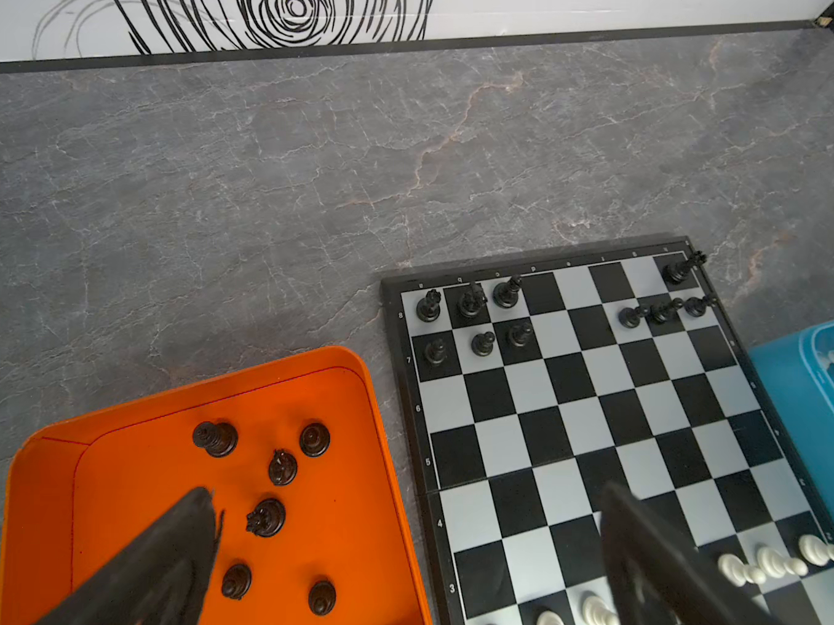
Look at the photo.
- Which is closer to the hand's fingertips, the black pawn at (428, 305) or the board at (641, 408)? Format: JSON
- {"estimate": "black pawn"}
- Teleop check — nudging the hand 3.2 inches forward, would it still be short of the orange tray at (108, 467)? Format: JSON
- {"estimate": true}
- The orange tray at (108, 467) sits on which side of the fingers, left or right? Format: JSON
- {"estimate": "left"}
